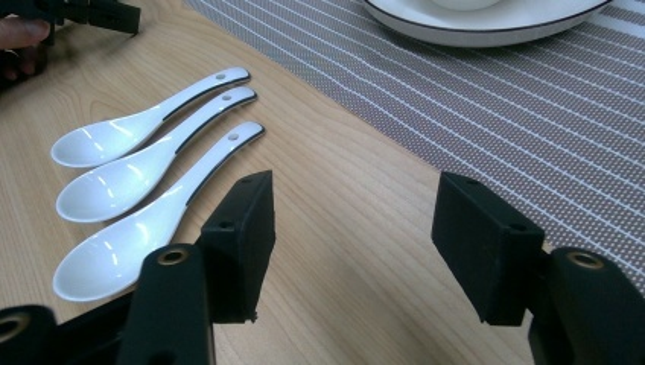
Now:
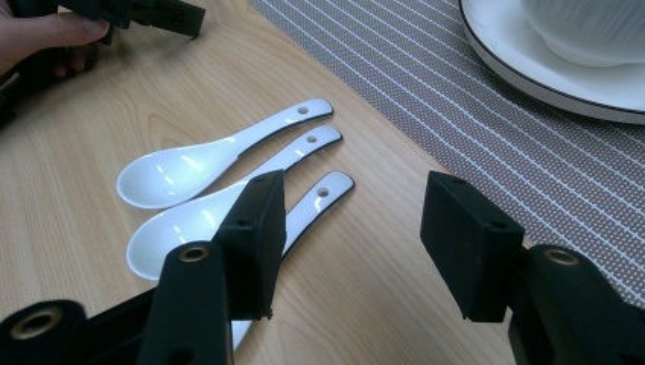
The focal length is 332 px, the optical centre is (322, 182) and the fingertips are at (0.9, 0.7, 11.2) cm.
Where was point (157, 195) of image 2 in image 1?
[88, 158]
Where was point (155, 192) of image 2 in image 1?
[87, 156]
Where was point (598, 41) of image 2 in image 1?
out of view
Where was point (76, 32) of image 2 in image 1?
[20, 35]
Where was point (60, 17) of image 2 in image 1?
[3, 22]
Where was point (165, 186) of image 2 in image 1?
[96, 152]
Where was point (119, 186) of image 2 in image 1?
[53, 152]
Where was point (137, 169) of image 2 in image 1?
[72, 139]
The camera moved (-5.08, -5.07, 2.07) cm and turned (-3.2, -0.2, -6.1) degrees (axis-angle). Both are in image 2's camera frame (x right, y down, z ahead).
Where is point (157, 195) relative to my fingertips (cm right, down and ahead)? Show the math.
Same point in image 1: (88, 158)
Lens distortion: small
Corrected for the turn = (88, 158) rotated by (3.2, 0.2, 6.1) degrees = (93, 115)
Disparity in y = 115 - 195 = -80 px
Pixels from centre = 115 - 182 = -67 px
Depth = (focal length × move down - pixels from centre × move ahead) / disparity = (332 × (-5.07) - (-67) × 2.07) / (-80) = (-1683.24 - (-138.69)) / (-80) = -1544.55 / (-80) = 19.3 cm
Right of the camera = (x - centre x) × depth / focal length = (157 - 322) × 19.3 / 332 = -9.6 cm
Down from the camera = (y - centre y) × depth / focal length = (195 - 182) × 19.3 / 332 = 0.8 cm
Offset = (right, down, depth) - fingertips = (-9.6, 0.8, 19.3) - (0.9, 0.7, 11.2) = (-10.5, 0.1, 8.1) cm
If I closed now, would that point be between the fingertips? no
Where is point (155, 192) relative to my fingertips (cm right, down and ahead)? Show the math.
Same point in image 1: (87, 156)
Lens distortion: small
Corrected for the turn = (87, 156) rotated by (3.2, 0.2, 6.1) degrees = (92, 112)
Disparity in y = 112 - 192 = -80 px
Pixels from centre = 112 - 182 = -70 px
Depth = (focal length × move down - pixels from centre × move ahead) / disparity = (332 × (-5.07) - (-70) × 2.07) / (-80) = (-1683.24 - (-144.9)) / (-80) = -1538.34 / (-80) = 19.2 cm
Right of the camera = (x - centre x) × depth / focal length = (155 - 322) × 19.2 / 332 = -9.7 cm
Down from the camera = (y - centre y) × depth / focal length = (192 - 182) × 19.2 / 332 = 0.6 cm
Offset = (right, down, depth) - fingertips = (-9.7, 0.6, 19.2) - (0.9, 0.7, 11.2) = (-10.6, -0.1, 8.0) cm
If I closed now, would that point be between the fingertips? no
